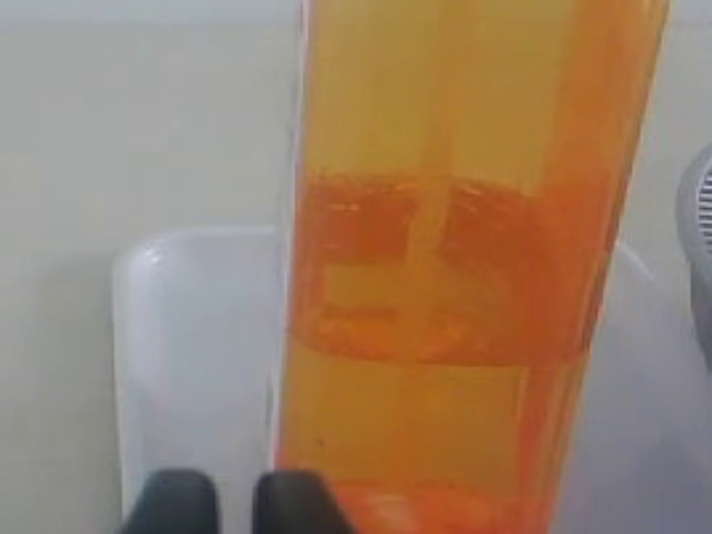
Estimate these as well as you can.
Check if the spot at pixel 607,460 is closer to camera than the spot at pixel 519,59. (yes/no)
no
Need depth of the spot at pixel 583,344 from the camera. Measure in metres. Roughly is fine.
about 0.31 m
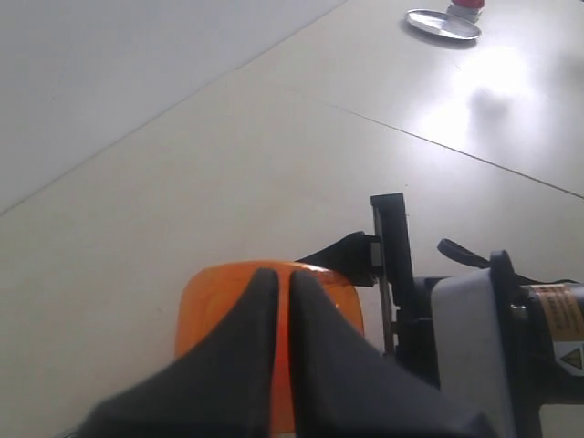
Check if the spot at pixel 19,255 is closer to camera than the spot at pixel 560,55. (yes/no)
yes
Need depth of the spot at pixel 188,138 from the camera. Measure in metres. Roughly is fine.
about 0.65 m
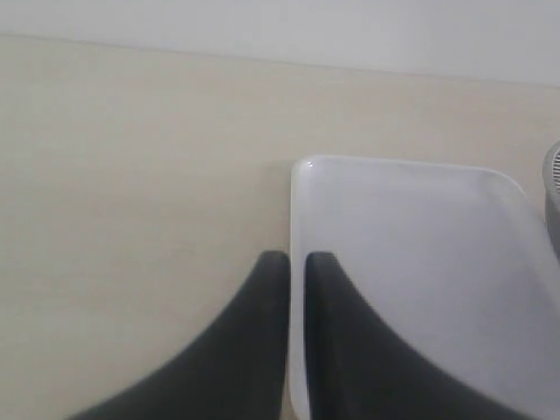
Check if the spot at pixel 112,276 is closer to camera than the spot at pixel 58,90. (yes/no)
yes
Need depth of the spot at pixel 411,208 from the camera. Measure in metres. Roughly is fine.
about 0.44 m
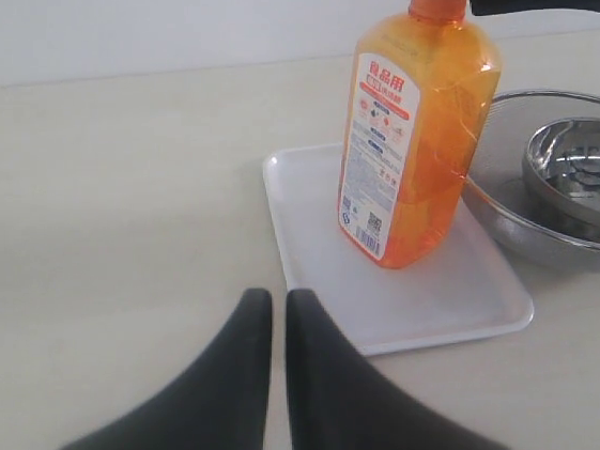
Check if the spot at pixel 70,440 is closer to camera than the spot at pixel 352,18. (yes/no)
yes
Need depth of the spot at pixel 219,198 from the camera. Measure in metres. Roughly is fine.
about 0.53 m
